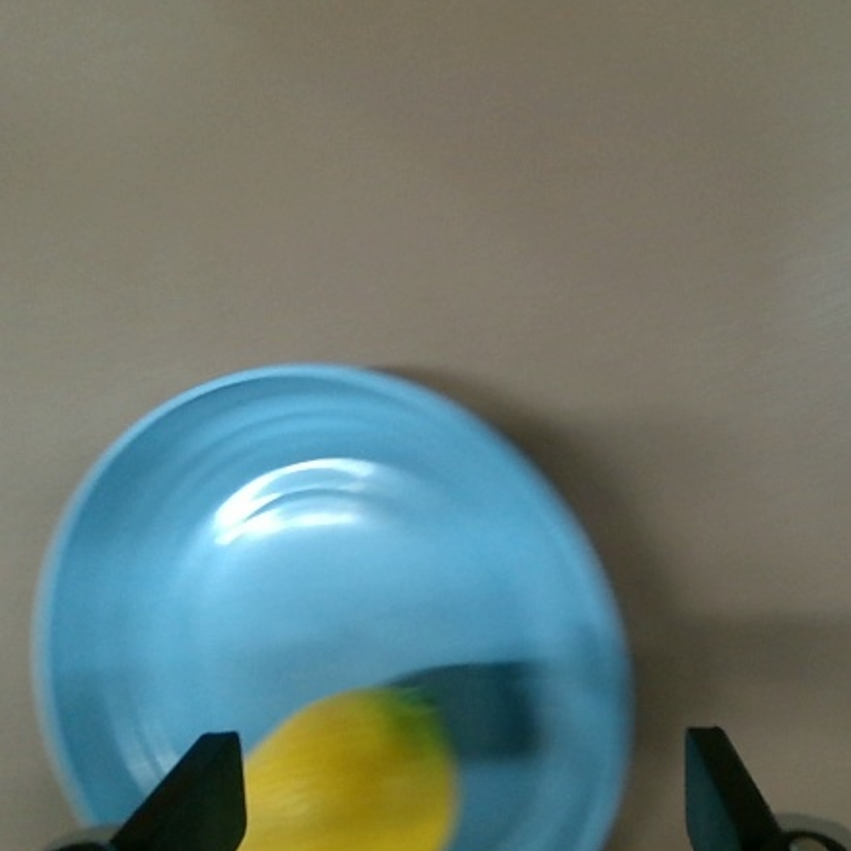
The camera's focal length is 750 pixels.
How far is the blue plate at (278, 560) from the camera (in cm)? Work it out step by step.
Actual size ≈ 19.3 cm
Opposite edges: (56, 535), (628, 732)
Apparent size = √((628 - 56)² + (732 - 535)²) = 605 px
Depth = focal length × actual size / apparent size = 750 × 19.3 / 605 = 23.9 cm
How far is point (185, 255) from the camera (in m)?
0.26
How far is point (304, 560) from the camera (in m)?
0.25
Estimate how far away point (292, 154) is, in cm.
24.3
